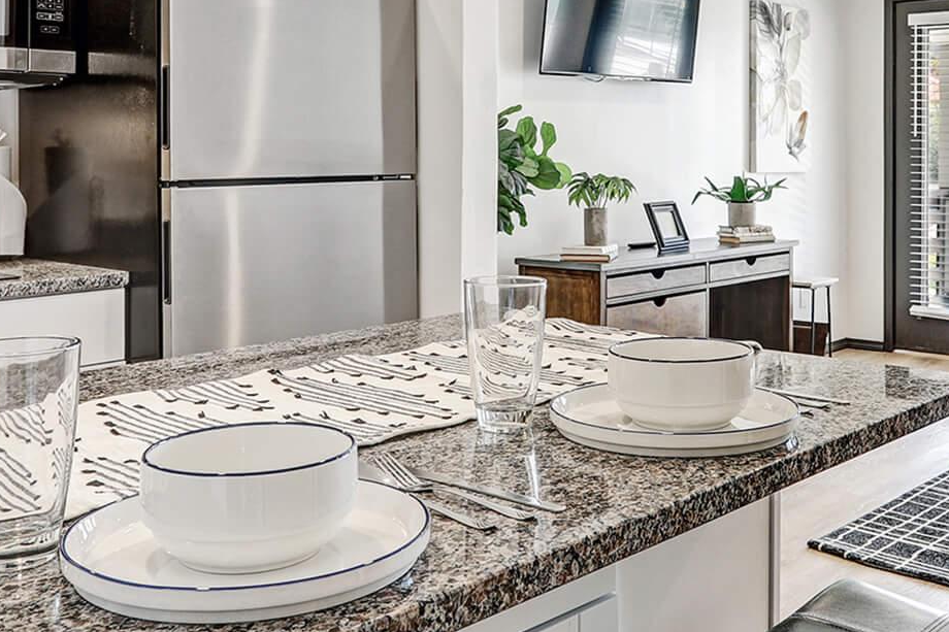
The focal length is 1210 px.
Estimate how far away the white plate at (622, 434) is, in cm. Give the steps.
Edge pixels: (550, 419), (793, 425)
True size ≈ 23.0 cm
Apparent size = sqrt((793 - 550)^2 + (425 - 419)^2) = 243 px
Distance from the camera = focal length * true size / apparent size = 1210 * 23.0 / 243 = 114.5 cm
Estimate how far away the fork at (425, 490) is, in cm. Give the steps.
Edge pixels: (358, 459), (496, 526)
True size ≈ 13.1 cm
Apparent size = sqrt((496 - 358)^2 + (526 - 459)^2) = 153 px
Distance from the camera = focal length * true size / apparent size = 1210 * 13.1 / 153 = 103.6 cm
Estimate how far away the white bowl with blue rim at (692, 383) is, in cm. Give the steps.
Edge pixels: (610, 381), (753, 385)
True size ≈ 13.6 cm
Apparent size = sqrt((753 - 610)^2 + (385 - 381)^2) = 143 px
Distance from the camera = focal length * true size / apparent size = 1210 * 13.6 / 143 = 115.1 cm
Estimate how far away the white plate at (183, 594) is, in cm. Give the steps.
Edge pixels: (62, 566), (427, 545)
True size ≈ 23.3 cm
Apparent size = sqrt((427 - 62)^2 + (566 - 545)^2) = 366 px
Distance from the camera = focal length * true size / apparent size = 1210 * 23.3 / 366 = 77.0 cm
